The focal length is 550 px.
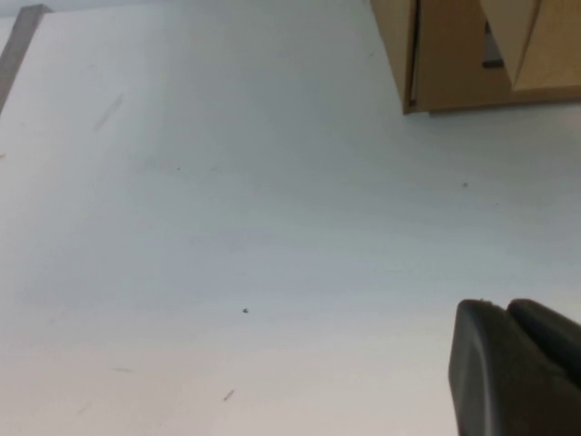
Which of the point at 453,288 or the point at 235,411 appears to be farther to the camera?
the point at 453,288

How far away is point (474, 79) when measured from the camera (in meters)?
0.407

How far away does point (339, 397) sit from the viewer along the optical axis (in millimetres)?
255

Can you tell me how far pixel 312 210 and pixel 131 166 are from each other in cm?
15.1

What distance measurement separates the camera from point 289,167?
0.395 metres

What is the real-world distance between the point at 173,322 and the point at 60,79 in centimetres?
35.5

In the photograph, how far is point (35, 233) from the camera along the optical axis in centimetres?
36.7

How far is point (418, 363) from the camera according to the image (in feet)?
0.868

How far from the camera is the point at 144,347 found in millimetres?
288

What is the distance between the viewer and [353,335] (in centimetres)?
28.0

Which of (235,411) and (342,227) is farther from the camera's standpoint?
(342,227)

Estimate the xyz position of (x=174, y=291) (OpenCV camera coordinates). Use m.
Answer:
(-0.064, 0.039, 0.315)

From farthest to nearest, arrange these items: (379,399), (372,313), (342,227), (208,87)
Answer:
(208,87)
(342,227)
(372,313)
(379,399)

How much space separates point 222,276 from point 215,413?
0.281 feet

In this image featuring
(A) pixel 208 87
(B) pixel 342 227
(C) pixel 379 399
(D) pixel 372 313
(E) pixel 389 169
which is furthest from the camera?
(A) pixel 208 87

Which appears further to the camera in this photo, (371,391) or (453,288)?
(453,288)

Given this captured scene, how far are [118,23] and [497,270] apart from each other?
1.741 feet

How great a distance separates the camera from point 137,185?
39.7cm

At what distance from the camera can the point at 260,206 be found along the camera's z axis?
365 mm

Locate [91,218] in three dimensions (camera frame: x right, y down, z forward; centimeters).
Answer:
(-13.1, -0.3, 37.4)

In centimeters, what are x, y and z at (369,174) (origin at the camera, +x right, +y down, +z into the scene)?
(5.7, -3.3, 37.9)

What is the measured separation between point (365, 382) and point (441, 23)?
0.253 metres

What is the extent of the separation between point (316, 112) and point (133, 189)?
15.9 cm
